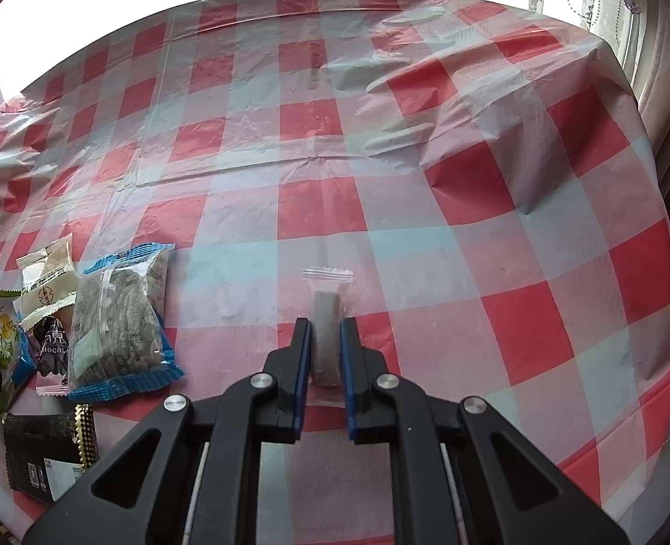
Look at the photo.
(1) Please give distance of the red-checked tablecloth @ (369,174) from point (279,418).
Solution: 18.2 cm
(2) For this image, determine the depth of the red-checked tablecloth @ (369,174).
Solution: 20.6 cm
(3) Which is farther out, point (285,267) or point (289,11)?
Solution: Point (289,11)
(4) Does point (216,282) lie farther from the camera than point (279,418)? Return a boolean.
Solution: True
